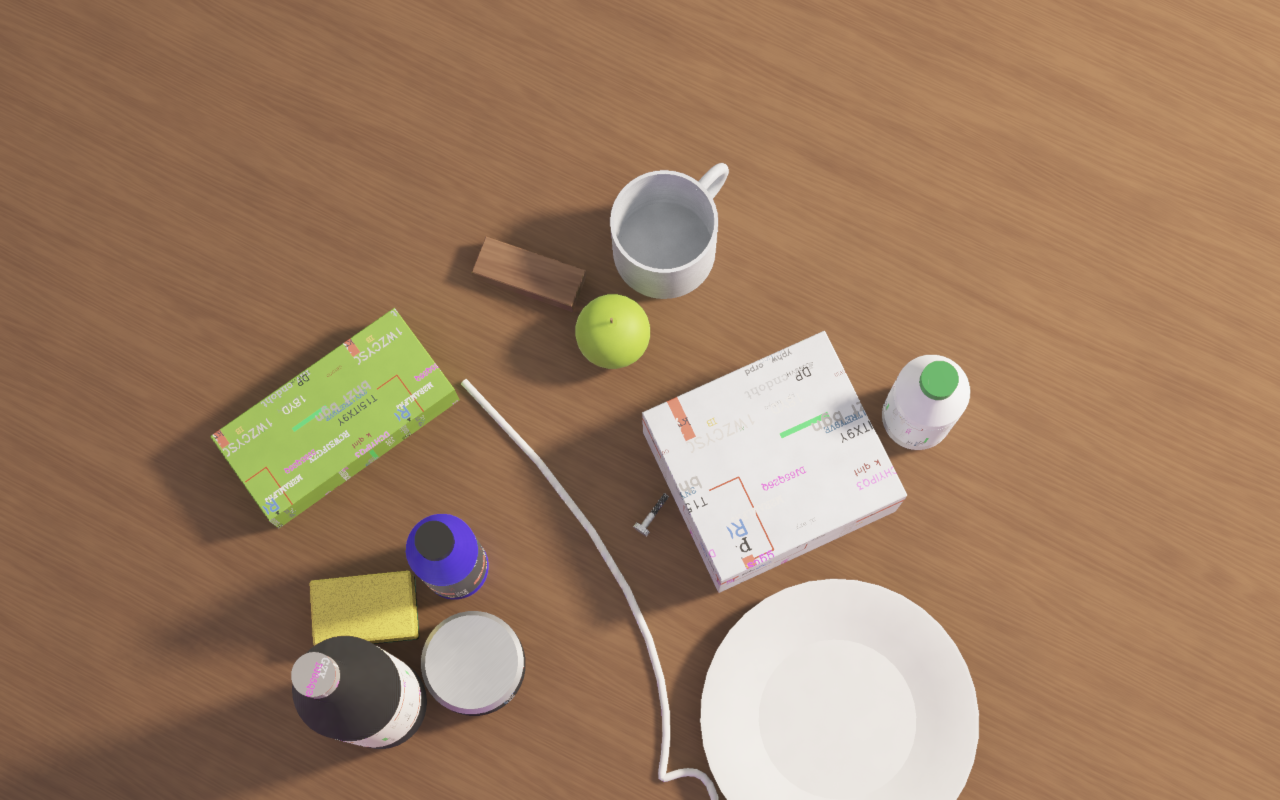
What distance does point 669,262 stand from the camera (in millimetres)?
1575

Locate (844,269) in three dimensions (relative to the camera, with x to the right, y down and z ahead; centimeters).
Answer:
(18.2, -11.6, 157.6)

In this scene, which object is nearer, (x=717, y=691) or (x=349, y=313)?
(x=717, y=691)

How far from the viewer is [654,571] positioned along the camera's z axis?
1.516m

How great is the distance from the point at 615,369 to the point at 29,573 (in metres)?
0.533

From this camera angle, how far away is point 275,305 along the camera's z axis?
157.5cm

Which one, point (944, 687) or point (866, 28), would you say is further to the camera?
point (866, 28)

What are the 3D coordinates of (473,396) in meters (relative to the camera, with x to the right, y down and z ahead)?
(-0.145, -0.003, 1.548)

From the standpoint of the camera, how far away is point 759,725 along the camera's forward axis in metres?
1.481

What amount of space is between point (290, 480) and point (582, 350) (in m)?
0.271

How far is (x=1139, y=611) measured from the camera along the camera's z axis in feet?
4.930

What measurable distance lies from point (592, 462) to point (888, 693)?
1.046ft

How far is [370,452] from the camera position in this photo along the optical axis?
1.511 meters

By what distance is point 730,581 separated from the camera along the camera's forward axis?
4.812ft

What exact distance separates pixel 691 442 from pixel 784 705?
23.5 cm

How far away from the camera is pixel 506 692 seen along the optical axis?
4.788ft
